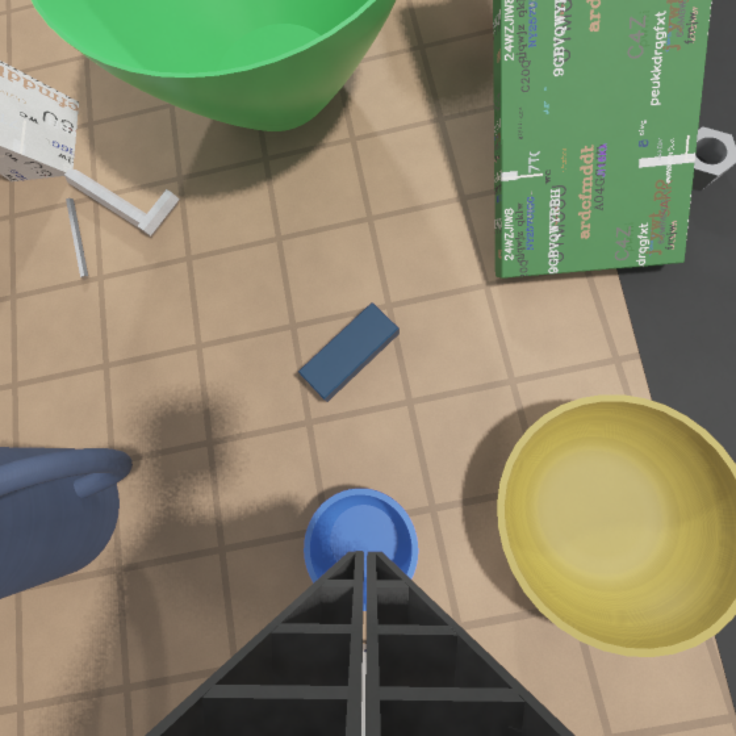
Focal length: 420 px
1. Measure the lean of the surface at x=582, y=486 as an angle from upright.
90 deg
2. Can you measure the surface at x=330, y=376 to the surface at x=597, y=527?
147 mm
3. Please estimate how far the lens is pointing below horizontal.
78 deg
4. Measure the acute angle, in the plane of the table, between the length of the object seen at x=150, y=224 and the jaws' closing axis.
33 deg
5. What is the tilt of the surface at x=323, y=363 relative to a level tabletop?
0 deg
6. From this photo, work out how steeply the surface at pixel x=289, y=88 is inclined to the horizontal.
64 deg
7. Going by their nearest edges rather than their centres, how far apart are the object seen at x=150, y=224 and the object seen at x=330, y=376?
125 mm
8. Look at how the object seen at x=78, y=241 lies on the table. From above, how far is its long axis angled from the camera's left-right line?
72 deg
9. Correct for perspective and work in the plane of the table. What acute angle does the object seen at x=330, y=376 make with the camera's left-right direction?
44 deg
